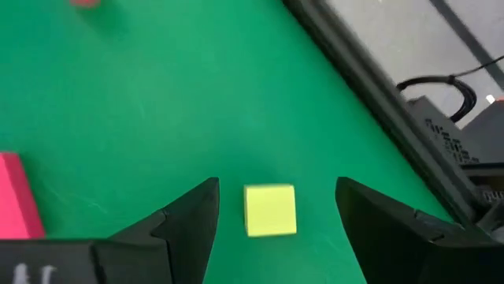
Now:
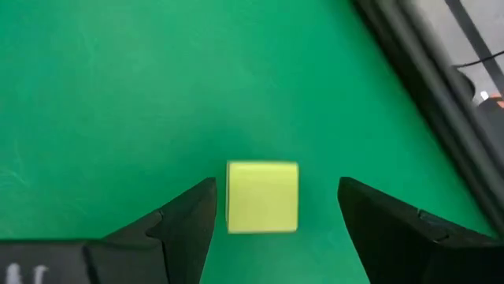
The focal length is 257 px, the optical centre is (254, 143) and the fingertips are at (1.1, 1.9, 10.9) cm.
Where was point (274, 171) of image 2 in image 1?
[277, 190]
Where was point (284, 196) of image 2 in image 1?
[285, 207]
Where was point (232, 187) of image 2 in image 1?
[248, 202]
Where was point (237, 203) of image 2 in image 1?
[252, 214]
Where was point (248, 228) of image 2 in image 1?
[261, 232]
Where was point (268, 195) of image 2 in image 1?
[273, 207]
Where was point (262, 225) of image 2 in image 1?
[271, 229]
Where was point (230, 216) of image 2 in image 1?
[248, 223]
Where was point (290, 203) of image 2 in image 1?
[289, 212]
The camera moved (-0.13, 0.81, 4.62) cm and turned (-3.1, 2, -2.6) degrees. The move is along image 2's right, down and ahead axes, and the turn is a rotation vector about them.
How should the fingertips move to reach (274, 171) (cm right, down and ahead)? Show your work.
In image 1: (277, 190)
Lens distortion: small
Without the rotation = (277, 190) rotated by (3.1, -2, 2.6) degrees = (266, 176)
Shift in x = 266 - 274 = -8 px, too small to triangulate
Estimated depth ≈ 10.9 cm
Right of the camera = (x - centre x) * depth / focal length = (274 - 254) * 10.9 / 257 = 0.8 cm
Down from the camera = (y - centre y) * depth / focal length = (171 - 143) * 10.9 / 257 = 1.2 cm
Offset = (right, down, depth) - fingertips = (0.8, 1.2, 10.9) - (1.1, 1.9, 10.9) = (-0.3, -0.7, 0.0) cm
Would closing now pinch that exact spot? yes
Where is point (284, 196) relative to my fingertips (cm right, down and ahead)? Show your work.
In image 1: (285, 207)
Lens distortion: small
Without the rotation = (285, 207) rotated by (3.1, -2, 2.6) degrees = (273, 193)
Shift in x = 273 - 284 = -11 px
Pixels from centre = 273 - 254 = 19 px
Depth = (focal length * move right - pixels from centre * move ahead) / shift = (257 * (-0.13) - 19 * 4.62) / (-11) = (-33.41 - 87.78) / (-11) = -121.19 / (-11) = 11.0 cm
Right of the camera = (x - centre x) * depth / focal length = (284 - 254) * 11.0 / 257 = 1.3 cm
Down from the camera = (y - centre y) * depth / focal length = (196 - 143) * 11.0 / 257 = 2.3 cm
Offset = (right, down, depth) - fingertips = (1.3, 2.3, 11.0) - (1.1, 1.9, 10.9) = (0.2, 0.4, 0.1) cm
Would closing now pinch that exact spot? yes
